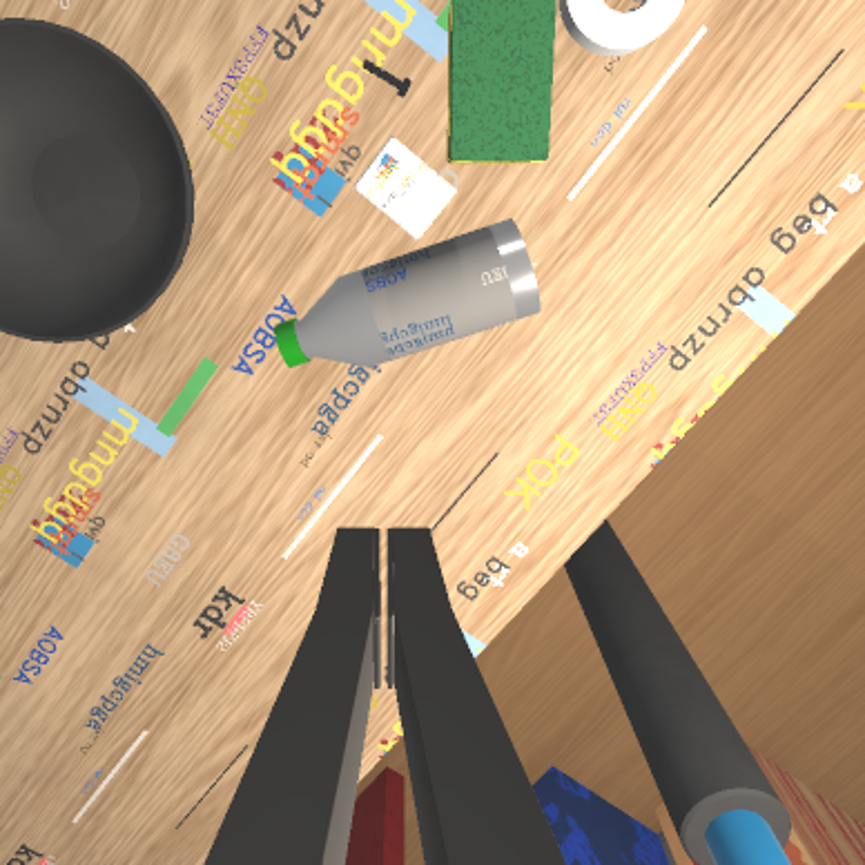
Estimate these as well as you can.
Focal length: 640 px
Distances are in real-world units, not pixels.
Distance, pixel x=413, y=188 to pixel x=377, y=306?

10.5 centimeters

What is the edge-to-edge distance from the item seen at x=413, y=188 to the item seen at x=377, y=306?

1.2 centimeters

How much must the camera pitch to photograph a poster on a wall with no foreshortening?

70°

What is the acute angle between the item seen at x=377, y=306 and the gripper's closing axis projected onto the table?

19°

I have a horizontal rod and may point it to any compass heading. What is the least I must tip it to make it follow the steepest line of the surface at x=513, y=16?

0°

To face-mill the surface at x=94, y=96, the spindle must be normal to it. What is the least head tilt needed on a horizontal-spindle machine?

50°

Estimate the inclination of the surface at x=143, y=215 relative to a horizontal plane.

10°

